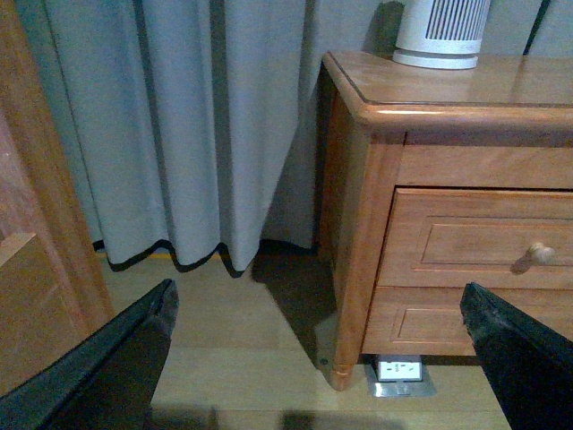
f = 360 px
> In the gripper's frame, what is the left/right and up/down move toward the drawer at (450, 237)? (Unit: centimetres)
Shift 19.1 centimetres right and 16.5 centimetres down.
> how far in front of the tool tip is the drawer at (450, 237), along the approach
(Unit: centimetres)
Something like 28.6 centimetres.
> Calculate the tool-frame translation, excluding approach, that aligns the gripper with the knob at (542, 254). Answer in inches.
It's 11.6 inches right and 6.9 inches down in the gripper's frame.
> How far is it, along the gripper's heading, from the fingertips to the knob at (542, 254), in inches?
Looks like 10.4 inches.
